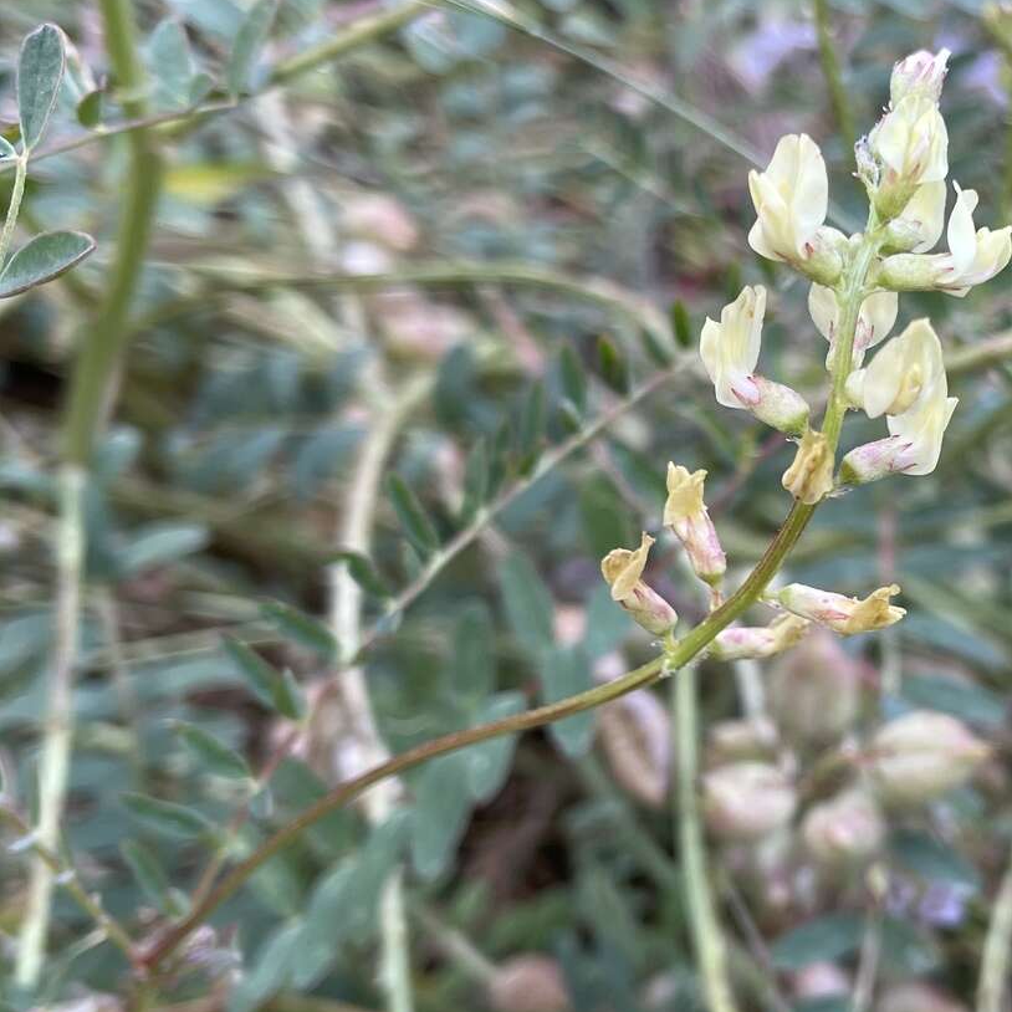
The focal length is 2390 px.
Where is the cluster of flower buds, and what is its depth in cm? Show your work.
Position in the image: (852, 352)
Edge pixels: (720, 657), (944, 56)
Apparent size = √((944 − 720)² + (657 − 56)²) = 641 px
Physical size ≈ 4.0 cm
Depth = focal length × physical size ÷ apparent size = 2390 × 4.0 ÷ 641 = 14.9 cm
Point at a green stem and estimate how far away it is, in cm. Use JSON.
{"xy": [88, 408], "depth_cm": 26.4}
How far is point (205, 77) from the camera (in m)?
0.223
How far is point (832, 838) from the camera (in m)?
0.234
